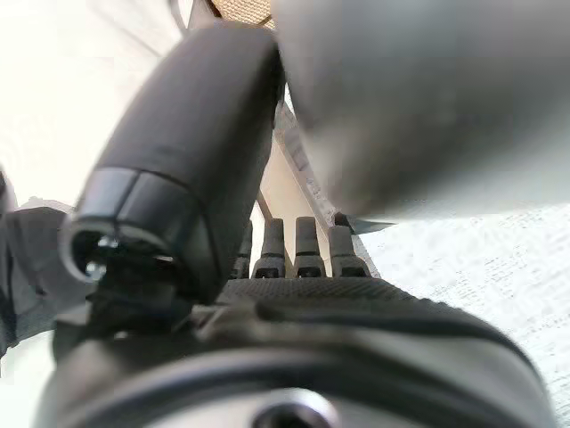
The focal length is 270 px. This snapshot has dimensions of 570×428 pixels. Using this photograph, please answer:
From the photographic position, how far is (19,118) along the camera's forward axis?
0.31 metres

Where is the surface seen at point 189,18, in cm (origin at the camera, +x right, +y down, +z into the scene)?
(-7.7, -20.0, 27.9)

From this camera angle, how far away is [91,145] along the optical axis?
28.5cm

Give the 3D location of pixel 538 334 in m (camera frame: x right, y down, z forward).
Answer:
(0.560, 0.251, 0.540)

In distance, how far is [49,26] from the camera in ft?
0.96

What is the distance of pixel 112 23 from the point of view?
0.906 ft

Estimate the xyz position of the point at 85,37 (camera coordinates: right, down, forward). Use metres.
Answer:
(-0.188, -0.182, 0.282)

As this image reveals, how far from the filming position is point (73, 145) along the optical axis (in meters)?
0.29

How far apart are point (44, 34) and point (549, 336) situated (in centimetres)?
96.5

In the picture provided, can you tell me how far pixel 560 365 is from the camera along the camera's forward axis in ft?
1.74

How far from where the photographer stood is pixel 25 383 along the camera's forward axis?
1.123ft

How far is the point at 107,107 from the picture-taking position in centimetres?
27.9

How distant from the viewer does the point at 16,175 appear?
1.033 feet
